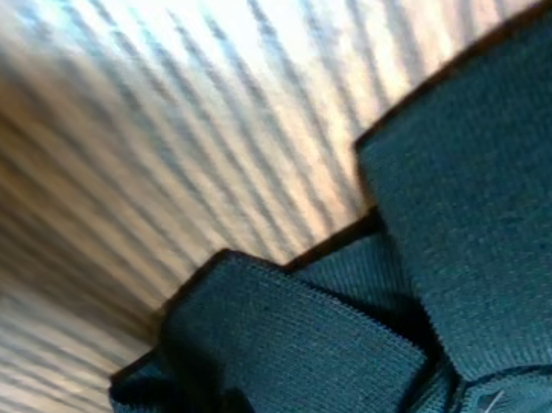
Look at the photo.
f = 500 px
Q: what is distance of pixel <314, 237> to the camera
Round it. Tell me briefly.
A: Approximately 9 centimetres.
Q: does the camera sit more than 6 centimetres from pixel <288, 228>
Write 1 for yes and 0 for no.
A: 1
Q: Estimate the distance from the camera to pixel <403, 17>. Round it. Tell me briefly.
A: Looks like 7 centimetres.
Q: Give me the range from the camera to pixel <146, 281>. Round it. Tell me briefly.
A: Estimated at 8 centimetres.
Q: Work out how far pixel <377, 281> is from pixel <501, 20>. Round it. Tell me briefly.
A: Approximately 5 centimetres.
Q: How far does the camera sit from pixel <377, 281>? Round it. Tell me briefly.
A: About 9 centimetres from the camera.
